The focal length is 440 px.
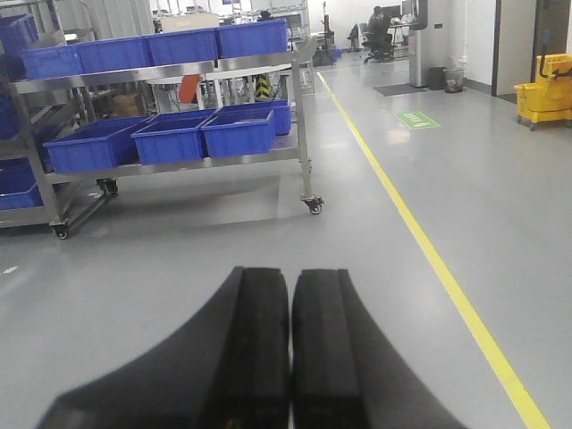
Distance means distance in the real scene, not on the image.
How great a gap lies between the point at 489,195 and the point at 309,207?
38.17 inches

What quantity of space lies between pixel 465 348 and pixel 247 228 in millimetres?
1270

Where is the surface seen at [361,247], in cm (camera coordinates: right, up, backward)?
(40.5, -24.1, -202.1)

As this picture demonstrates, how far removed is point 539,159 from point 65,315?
2.791 metres

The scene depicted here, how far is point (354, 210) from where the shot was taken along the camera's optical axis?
2.404 m

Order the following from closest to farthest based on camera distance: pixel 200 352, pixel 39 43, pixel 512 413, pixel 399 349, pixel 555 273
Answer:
pixel 200 352, pixel 512 413, pixel 399 349, pixel 555 273, pixel 39 43

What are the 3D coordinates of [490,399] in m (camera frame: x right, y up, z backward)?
(0.581, -0.550, -1.182)

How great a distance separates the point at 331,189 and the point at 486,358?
1.555m

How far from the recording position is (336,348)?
0.082m

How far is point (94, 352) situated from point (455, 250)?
58.61 inches

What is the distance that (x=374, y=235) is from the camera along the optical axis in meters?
2.110

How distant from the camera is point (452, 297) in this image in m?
1.608

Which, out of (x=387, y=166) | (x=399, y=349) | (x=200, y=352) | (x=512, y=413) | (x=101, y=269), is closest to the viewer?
(x=200, y=352)

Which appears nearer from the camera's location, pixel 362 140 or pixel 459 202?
pixel 459 202

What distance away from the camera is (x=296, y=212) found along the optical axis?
8.150 ft

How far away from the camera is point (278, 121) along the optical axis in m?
2.623

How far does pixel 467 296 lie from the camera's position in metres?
1.602

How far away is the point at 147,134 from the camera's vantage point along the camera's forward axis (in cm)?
223.5

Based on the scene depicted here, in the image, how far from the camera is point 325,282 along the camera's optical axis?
10.3 centimetres

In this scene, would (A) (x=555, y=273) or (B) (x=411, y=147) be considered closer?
(A) (x=555, y=273)

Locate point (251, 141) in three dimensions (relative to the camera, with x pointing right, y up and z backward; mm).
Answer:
(-111, 269, -2222)

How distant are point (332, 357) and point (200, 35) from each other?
2256mm

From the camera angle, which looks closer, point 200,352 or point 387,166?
point 200,352
